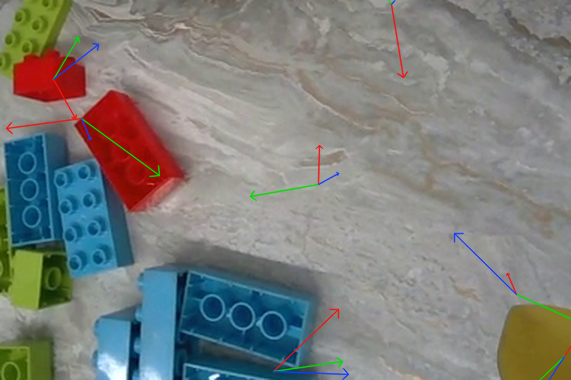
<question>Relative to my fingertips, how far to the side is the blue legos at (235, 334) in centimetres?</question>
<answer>right by 1.4 centimetres</answer>
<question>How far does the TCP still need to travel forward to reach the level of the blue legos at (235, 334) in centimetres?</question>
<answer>15.0 centimetres</answer>
